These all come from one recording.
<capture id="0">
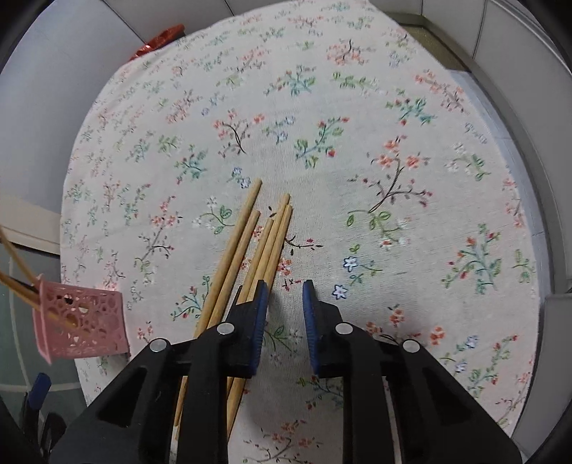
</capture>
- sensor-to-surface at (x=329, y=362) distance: 68 mm.
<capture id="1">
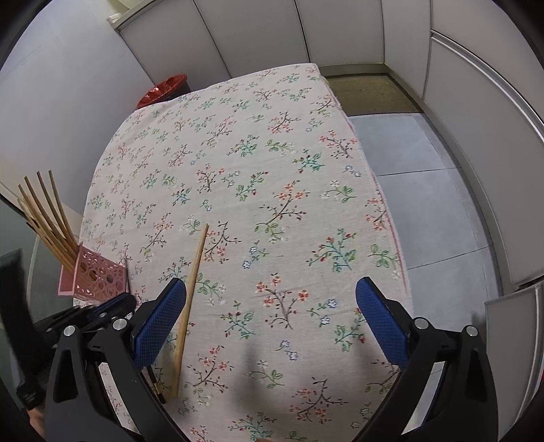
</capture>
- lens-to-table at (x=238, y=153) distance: 312 mm.
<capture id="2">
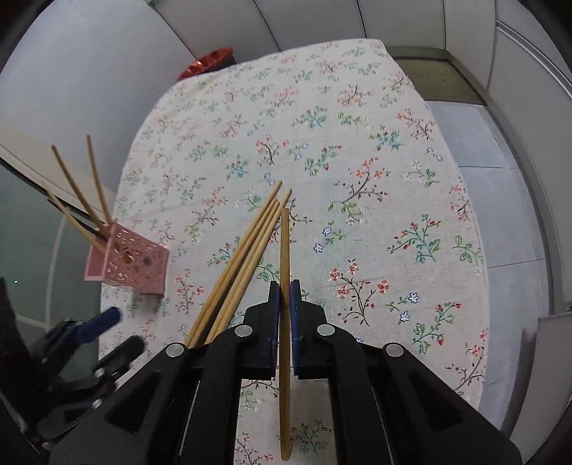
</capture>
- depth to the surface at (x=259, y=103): 332 mm.
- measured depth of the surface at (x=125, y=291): 299 mm.
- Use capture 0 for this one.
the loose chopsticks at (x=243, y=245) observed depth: 150 mm.
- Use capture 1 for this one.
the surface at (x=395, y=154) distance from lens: 595 mm.
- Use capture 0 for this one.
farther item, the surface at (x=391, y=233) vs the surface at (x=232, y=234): The surface at (x=232, y=234).
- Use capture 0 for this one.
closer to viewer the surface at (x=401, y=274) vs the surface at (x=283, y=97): The surface at (x=401, y=274).
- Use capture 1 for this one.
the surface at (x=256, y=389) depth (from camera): 162 mm.
